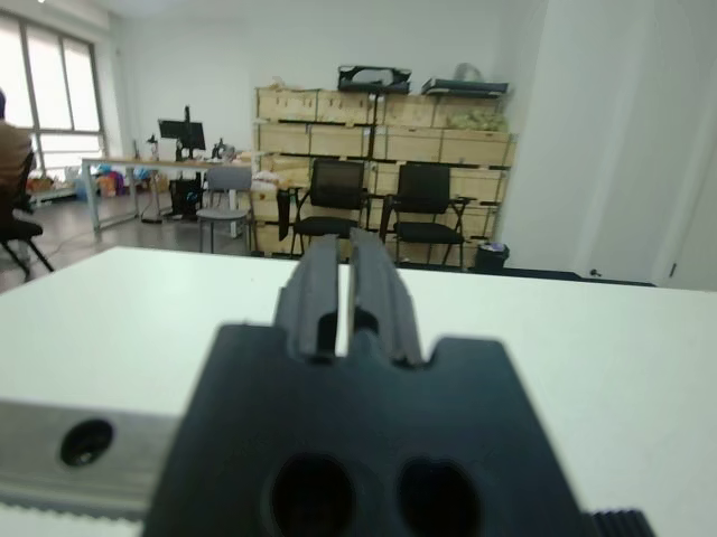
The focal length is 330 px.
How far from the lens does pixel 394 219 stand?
2.55 m

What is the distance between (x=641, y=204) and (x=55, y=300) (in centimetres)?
306.2

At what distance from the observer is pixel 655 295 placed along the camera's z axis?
55.9 centimetres

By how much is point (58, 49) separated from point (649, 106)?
19.015 ft

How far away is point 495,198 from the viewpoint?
2567mm

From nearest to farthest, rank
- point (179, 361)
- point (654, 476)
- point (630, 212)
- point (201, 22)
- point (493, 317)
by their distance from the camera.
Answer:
point (654, 476) → point (179, 361) → point (493, 317) → point (630, 212) → point (201, 22)

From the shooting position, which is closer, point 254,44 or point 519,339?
point 519,339

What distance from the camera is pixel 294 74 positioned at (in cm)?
276.4

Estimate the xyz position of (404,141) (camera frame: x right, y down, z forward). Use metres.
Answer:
(0.482, -0.991, 2.528)

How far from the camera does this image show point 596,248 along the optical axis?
2.38 m

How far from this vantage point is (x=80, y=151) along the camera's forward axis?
421.9cm

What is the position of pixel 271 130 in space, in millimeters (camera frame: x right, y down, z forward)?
(-558, -1114, 2616)

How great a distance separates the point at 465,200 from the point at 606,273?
1159mm

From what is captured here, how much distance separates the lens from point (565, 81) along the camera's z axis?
2.11m

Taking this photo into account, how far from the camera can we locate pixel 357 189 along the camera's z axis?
2.45 meters

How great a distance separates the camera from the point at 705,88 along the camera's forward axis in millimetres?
1930

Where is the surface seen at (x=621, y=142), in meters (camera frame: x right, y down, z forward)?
(1.848, -0.850, 2.152)

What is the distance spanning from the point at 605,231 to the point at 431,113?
4.938 feet

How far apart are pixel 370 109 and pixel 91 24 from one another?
12.074ft

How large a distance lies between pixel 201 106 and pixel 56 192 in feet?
6.33

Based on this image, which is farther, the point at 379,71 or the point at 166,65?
the point at 166,65

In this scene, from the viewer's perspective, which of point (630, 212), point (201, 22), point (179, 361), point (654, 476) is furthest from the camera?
point (201, 22)

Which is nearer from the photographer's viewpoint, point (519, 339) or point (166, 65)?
point (519, 339)
